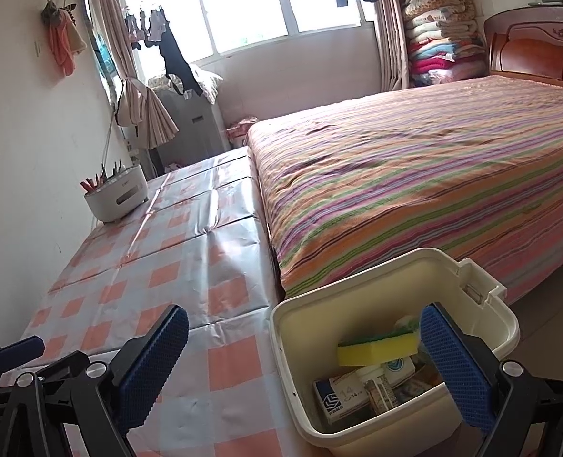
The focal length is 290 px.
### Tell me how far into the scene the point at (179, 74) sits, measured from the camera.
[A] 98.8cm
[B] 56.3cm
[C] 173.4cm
C

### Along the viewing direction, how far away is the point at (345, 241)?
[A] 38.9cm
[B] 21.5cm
A

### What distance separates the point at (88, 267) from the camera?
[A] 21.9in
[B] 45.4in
A

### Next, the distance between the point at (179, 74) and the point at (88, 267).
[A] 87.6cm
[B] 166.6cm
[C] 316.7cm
B

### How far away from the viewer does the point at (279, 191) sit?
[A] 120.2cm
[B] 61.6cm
B

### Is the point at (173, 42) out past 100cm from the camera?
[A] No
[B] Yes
B

